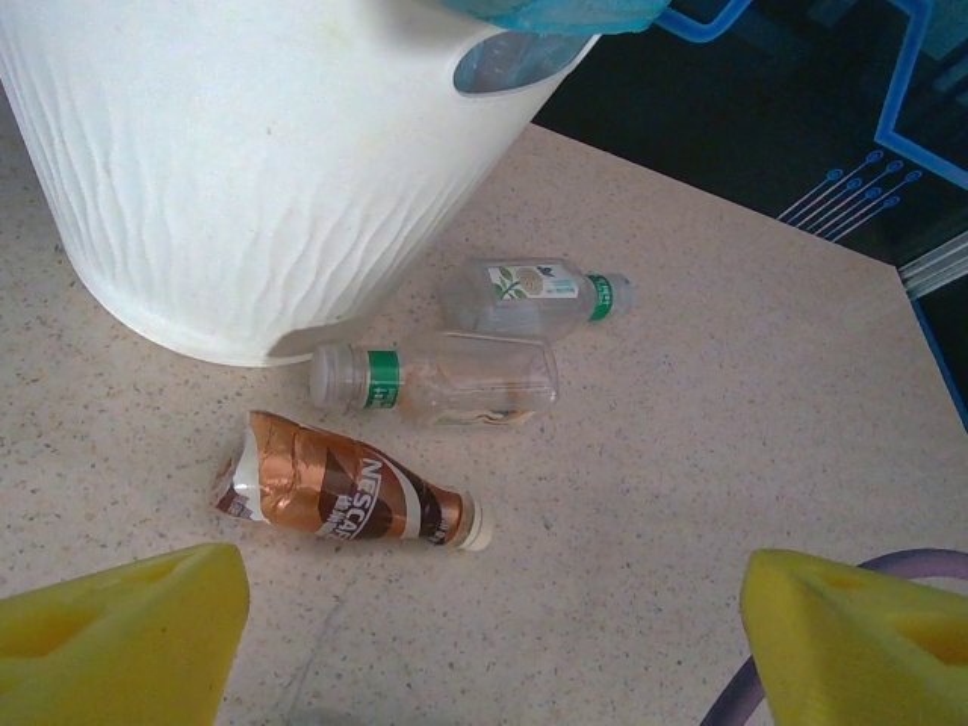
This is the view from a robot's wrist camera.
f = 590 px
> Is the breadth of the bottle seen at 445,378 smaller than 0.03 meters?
No
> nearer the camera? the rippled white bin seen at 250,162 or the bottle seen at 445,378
rippled white bin
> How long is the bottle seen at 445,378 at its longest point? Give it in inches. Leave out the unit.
6.4
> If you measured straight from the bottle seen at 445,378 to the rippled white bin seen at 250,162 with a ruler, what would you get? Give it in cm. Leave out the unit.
20.0
